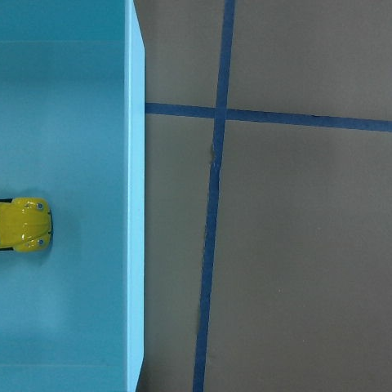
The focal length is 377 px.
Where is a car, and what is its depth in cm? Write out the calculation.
Pixel: (1, 225)
Edges: (0, 201), (2, 251)
Span in the image = sqrt((2 - 0)^2 + (251 - 201)^2) = 50 px
Actual span ≈ 4.3 cm
Distance from the camera = focal length * actual span / span in the image = 377 * 4.3 / 50 = 32.4 cm
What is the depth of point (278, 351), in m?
0.353
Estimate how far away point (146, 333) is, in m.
0.353
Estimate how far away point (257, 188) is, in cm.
35.6
